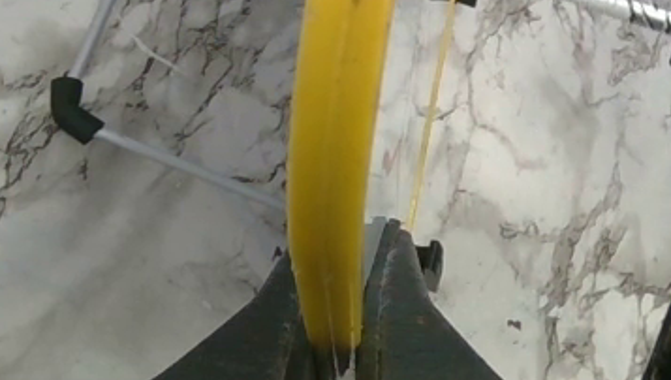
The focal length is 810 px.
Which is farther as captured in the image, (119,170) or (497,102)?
(497,102)

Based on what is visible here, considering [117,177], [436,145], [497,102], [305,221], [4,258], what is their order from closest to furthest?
[305,221], [4,258], [117,177], [436,145], [497,102]

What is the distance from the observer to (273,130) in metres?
0.348

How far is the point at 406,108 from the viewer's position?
396 millimetres

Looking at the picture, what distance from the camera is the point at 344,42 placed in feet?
0.220

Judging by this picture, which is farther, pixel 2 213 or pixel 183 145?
pixel 183 145

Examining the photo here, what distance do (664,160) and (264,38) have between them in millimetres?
298

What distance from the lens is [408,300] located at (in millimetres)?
109

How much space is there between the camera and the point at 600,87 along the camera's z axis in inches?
19.57

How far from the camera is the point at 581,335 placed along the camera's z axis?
431 mm

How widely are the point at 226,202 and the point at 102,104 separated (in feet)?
0.198

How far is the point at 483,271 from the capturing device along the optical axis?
401mm

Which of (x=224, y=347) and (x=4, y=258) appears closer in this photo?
(x=224, y=347)

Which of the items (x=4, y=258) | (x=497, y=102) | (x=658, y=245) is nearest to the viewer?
(x=4, y=258)

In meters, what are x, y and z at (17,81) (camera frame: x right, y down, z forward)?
(-0.112, -0.038, 0.292)

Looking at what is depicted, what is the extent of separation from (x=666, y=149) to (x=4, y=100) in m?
0.406

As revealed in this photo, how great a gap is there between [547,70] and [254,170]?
21.5 centimetres

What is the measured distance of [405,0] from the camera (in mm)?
411

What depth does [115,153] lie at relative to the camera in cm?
30.7

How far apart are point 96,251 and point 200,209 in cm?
4.4

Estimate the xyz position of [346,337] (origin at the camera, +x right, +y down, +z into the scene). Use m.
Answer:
(0.001, 0.017, 0.093)

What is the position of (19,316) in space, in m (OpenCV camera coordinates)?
(-0.103, 0.041, 0.276)

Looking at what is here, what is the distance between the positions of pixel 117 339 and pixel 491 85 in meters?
0.242
